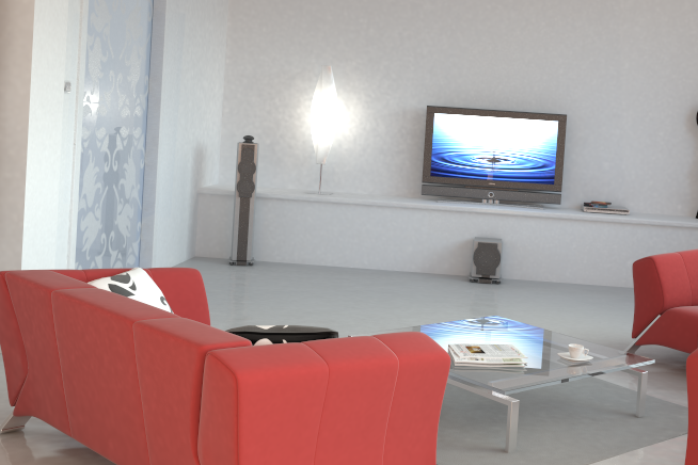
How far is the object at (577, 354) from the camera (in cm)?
475.3
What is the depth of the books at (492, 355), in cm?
466.4
